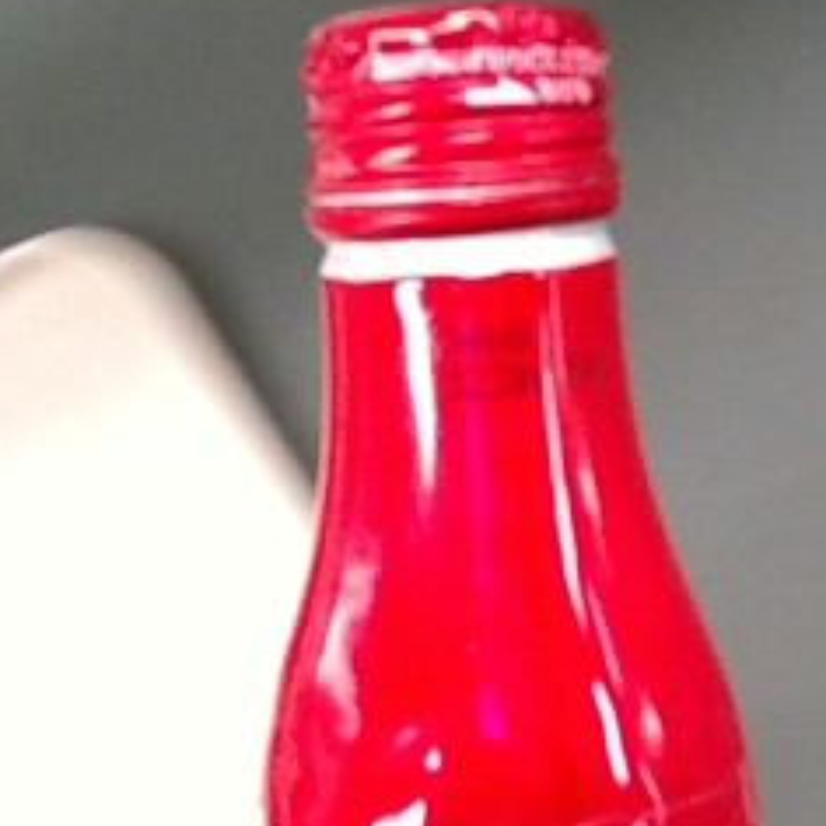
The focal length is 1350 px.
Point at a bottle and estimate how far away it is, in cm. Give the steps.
Position in the image: (512, 803)
Opposite edges: (285, 677), (722, 677)
Span in pixels = 722 - 285 = 437 px
Real span ~ 4.1 cm
Depth = focal length * real span / span in pixels = 1350 * 4.1 / 437 = 12.7 cm
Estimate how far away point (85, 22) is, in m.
0.372
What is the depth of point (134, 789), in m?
0.396
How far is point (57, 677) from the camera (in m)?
0.395
